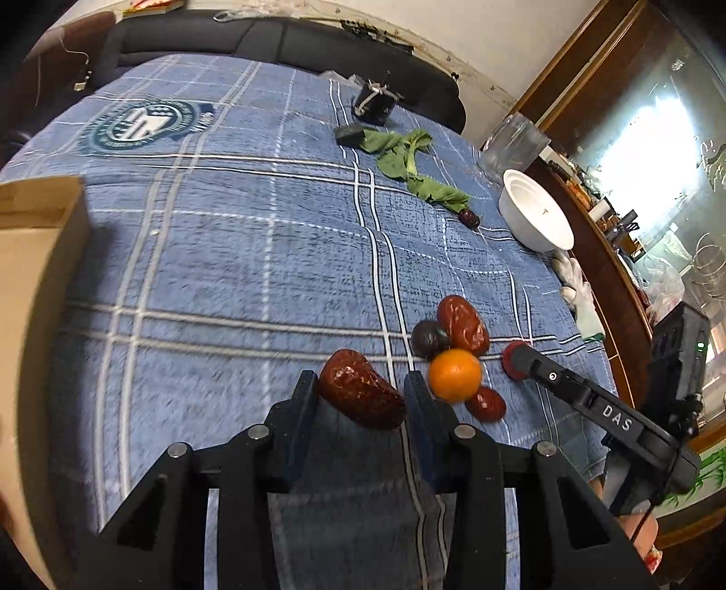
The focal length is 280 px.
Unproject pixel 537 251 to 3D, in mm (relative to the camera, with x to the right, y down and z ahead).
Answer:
(252, -78, 339)

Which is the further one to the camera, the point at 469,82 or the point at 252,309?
the point at 469,82

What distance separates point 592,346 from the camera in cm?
30.7

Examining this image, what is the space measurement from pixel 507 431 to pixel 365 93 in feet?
1.42

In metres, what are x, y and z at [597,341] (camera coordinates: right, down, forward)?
(0.364, 0.056, 0.312)

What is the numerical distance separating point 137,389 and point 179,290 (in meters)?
0.06

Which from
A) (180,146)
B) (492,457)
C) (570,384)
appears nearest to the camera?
(492,457)

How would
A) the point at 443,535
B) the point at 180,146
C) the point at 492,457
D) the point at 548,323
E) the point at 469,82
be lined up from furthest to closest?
the point at 469,82 > the point at 548,323 > the point at 180,146 > the point at 443,535 > the point at 492,457

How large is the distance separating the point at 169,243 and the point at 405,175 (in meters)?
0.24

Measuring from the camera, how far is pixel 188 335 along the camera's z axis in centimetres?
11.7

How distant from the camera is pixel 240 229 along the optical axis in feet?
0.52

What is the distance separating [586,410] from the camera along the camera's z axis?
109 millimetres

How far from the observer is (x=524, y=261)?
0.30m

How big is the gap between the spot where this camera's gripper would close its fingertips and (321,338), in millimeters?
33

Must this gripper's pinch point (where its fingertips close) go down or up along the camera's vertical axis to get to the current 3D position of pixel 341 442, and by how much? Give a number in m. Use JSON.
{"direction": "down", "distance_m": 0.032}

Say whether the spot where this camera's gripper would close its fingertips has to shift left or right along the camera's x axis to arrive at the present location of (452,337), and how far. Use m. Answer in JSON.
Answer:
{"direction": "right", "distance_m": 0.058}

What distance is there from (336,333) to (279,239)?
0.226ft

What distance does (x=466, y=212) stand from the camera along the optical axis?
0.930ft

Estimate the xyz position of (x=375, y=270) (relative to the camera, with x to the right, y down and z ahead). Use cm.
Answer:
(0.9, -2.3, 18.6)

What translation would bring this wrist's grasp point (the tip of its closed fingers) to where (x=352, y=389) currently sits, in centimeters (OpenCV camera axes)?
(-0.3, 0.0, -1.8)

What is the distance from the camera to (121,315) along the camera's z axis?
10.2 cm

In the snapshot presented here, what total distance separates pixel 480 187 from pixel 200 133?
0.39 metres

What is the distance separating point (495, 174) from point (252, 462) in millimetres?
521

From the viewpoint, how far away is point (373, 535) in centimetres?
10.1

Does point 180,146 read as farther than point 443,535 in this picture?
Yes

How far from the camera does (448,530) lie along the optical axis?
0.376 feet

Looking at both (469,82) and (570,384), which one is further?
(469,82)
